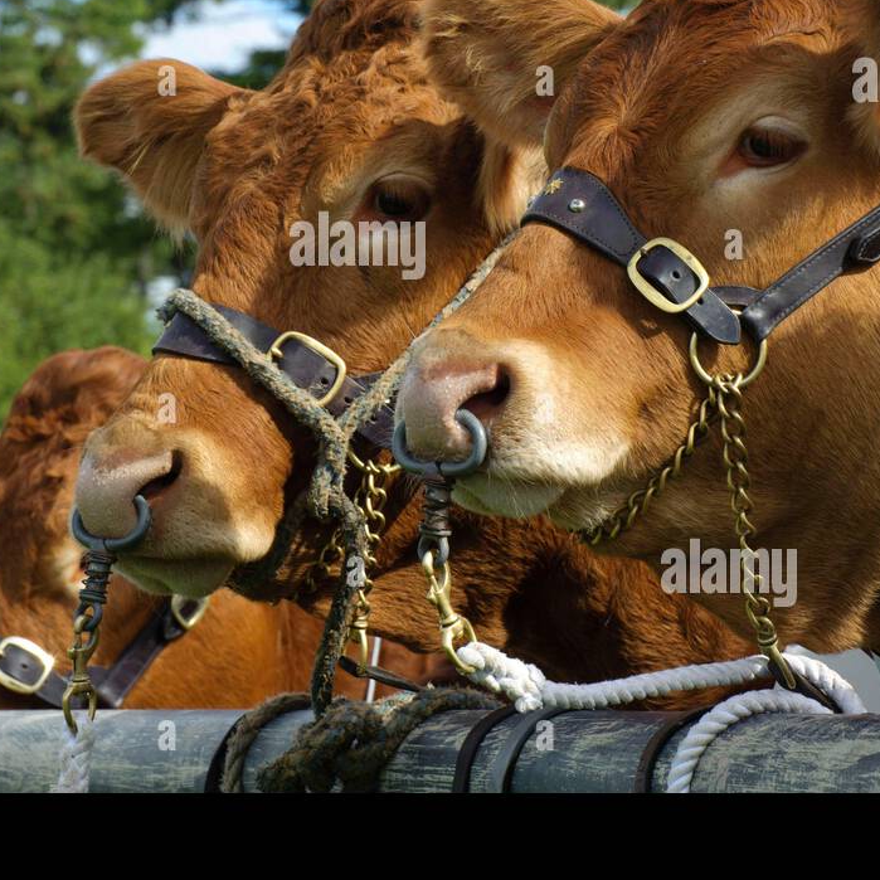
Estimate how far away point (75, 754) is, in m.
2.957
